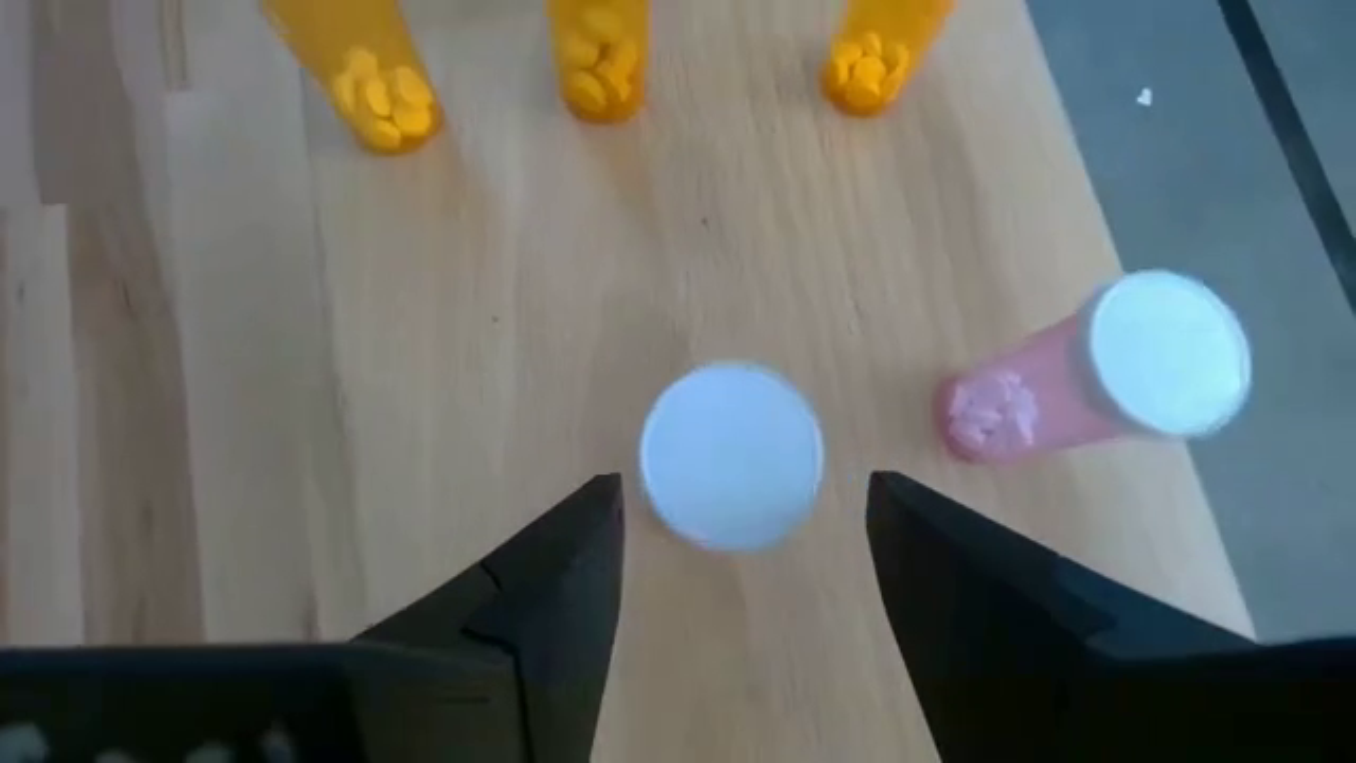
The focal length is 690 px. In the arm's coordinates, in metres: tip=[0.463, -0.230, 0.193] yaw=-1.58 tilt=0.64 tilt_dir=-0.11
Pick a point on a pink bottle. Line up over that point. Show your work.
Pink bottle: at (1136, 369)
Spot straight below the gripper: (723, 520)
Gap right in the picture: about 0.056 m
Gap up in the picture: about 0.019 m
Picture right, in the arm's axes = (cos(yaw), sin(yaw)) = (cos(-1.58), sin(-1.58)) = (-0.009, -1.000)
Picture up, in the arm's axes = (-sin(yaw), cos(yaw)) = (1.000, -0.009)
Move = gap right * picture right + gap up * picture up = 0.056 * (-0.009, -1.000) + 0.019 * (1.000, -0.009) = (0.018, -0.056) m
Target = tip + move = (0.463, -0.230) + (0.018, -0.056) = (0.481, -0.286) m
Length of the move = sqrt(0.018^2 + (-0.056)^2) = 0.059 m
Lined up already (within 0.02 m)? 0.059 >= 0.02, so no
